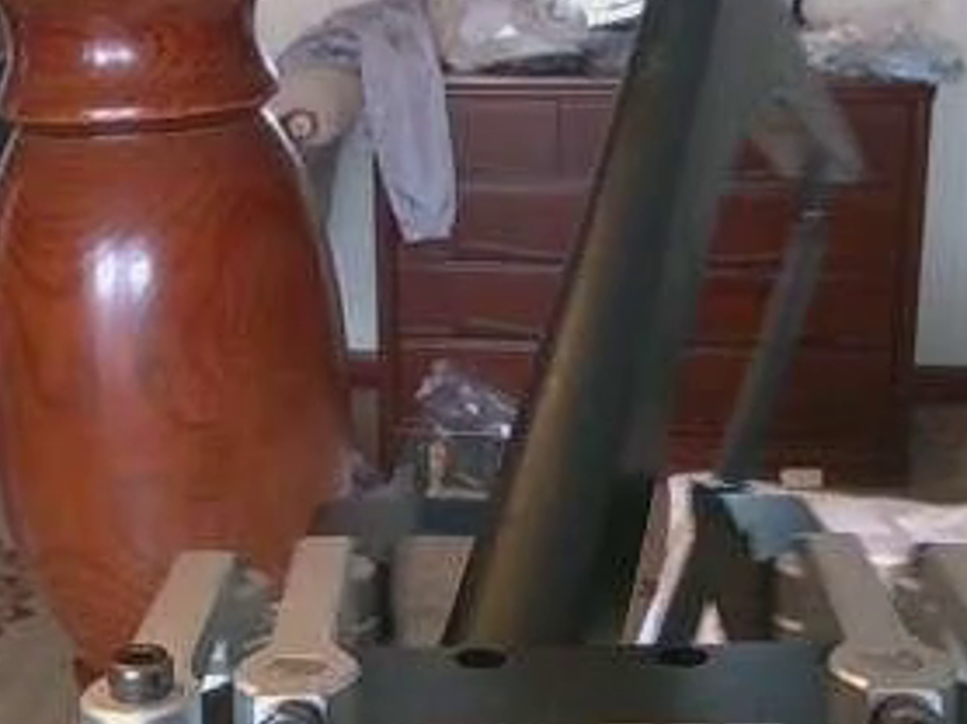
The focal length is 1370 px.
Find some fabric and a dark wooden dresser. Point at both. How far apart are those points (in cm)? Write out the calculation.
Fabric: at (384, 36), depth ≈ 288.3 cm
Dark wooden dresser: at (467, 297), depth ≈ 298.3 cm
Gap in the image plane ≈ 58.1 cm
Depth gap = 298.3 − 288.3 = 10.0 cm
Total distance = √(gap in the image plane² + depth gap²) = √(58.1² + 10.0²) = 59.0 cm
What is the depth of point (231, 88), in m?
0.29
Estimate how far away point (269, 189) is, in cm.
30.4
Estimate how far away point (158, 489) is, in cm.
28.5
